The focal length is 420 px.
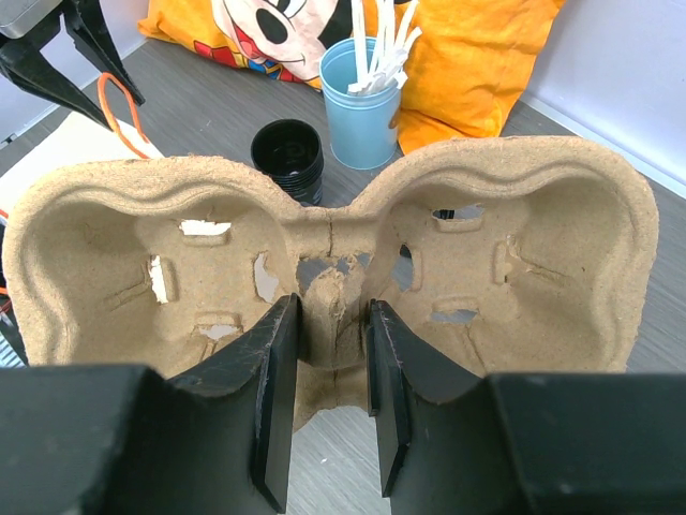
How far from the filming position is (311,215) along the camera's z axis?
0.126 m

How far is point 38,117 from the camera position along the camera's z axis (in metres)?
0.751

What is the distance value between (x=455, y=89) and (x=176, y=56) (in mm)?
520

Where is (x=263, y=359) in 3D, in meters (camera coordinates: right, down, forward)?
(-0.017, 0.021, 0.087)

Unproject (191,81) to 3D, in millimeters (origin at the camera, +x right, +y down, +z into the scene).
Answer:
(-274, -314, 744)

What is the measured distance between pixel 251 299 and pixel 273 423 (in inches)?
3.81

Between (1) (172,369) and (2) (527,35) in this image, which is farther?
(2) (527,35)

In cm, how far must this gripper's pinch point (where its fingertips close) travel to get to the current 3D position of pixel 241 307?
4.6

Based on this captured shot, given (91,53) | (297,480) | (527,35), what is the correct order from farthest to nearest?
1. (527,35)
2. (297,480)
3. (91,53)

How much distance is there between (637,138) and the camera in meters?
0.624

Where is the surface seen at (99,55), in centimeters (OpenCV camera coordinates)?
(-19.9, -16.4, 33.7)

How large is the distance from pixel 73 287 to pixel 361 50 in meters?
0.506

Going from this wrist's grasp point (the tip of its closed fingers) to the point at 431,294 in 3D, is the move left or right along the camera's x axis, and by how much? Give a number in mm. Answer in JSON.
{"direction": "right", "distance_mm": 38}

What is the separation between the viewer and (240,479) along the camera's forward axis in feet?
0.213

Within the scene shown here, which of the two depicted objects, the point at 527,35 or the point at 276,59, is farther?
the point at 276,59

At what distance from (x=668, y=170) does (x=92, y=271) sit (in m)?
0.751

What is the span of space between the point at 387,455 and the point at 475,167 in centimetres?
8.4

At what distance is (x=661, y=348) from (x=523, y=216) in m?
0.507

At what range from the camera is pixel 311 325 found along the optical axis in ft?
0.435

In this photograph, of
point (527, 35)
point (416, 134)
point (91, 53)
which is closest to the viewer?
point (91, 53)

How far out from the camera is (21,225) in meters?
0.127

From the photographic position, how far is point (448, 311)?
17.3cm

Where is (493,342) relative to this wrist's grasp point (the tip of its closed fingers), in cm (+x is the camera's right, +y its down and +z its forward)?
(6.2, 1.6, 1.8)

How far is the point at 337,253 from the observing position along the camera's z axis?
13.2 centimetres

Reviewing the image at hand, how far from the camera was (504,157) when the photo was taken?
12.4cm

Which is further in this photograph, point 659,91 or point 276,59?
point 276,59

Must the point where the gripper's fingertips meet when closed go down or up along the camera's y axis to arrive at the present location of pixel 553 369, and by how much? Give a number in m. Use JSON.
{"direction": "down", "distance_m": 0.024}
